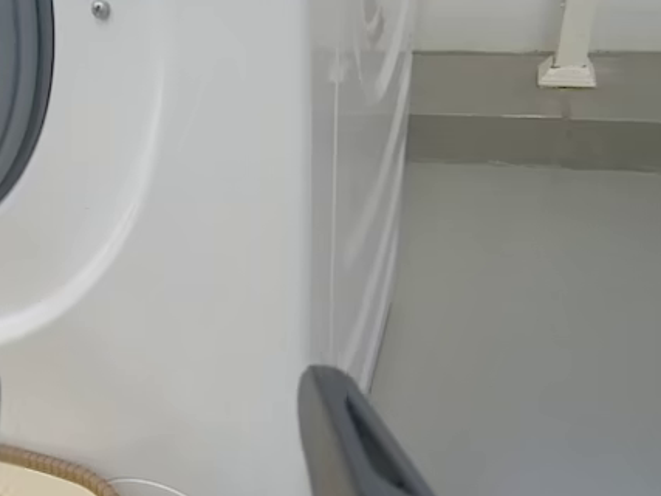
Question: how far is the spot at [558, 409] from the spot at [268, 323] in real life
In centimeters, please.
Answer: Straight line: 44.4 cm.

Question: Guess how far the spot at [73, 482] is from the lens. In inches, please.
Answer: The spot at [73, 482] sits about 18.9 in away.

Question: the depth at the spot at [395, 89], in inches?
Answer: Depth: 25.7 in.

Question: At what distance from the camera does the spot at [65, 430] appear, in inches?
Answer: It's roughly 18.5 in from the lens.

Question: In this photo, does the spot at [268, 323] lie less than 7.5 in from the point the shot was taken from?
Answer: no

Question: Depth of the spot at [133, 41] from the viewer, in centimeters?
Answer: 34.1 cm, roughly.

